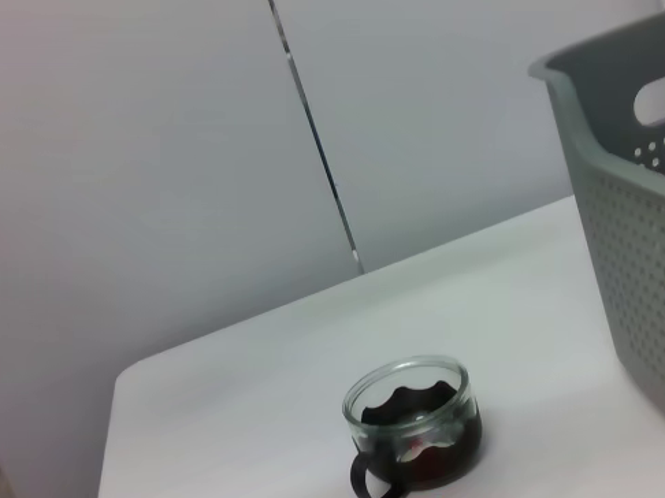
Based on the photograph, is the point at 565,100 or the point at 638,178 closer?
the point at 638,178

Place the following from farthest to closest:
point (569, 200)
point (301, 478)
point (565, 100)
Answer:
point (569, 200) → point (301, 478) → point (565, 100)

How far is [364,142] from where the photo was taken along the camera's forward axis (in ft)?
2.695

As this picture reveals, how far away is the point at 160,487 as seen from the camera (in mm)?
575

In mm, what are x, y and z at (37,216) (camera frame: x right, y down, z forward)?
(-273, -30, 778)

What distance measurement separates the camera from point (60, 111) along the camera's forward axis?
0.753 meters

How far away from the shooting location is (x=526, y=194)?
0.865 metres

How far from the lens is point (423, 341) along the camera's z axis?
2.109 feet

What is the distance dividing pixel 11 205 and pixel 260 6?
11.50 inches

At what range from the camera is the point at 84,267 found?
2.625 feet

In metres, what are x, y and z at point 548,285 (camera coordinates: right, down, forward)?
(0.172, 0.029, 0.661)

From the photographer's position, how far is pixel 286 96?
791 millimetres

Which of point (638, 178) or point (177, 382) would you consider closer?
point (638, 178)

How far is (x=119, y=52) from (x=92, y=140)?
83 mm

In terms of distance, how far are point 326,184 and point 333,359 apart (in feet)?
0.728

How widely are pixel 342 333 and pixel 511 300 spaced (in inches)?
5.69

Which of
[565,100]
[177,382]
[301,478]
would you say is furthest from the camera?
[177,382]

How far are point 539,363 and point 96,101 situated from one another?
0.456m

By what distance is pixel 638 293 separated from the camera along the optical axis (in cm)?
42.5

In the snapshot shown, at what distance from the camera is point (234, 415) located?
2.081 ft

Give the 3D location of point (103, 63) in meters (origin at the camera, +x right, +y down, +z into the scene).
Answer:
(-0.204, -0.165, 0.748)

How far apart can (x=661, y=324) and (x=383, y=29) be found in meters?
0.464

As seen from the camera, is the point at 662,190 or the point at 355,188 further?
the point at 355,188
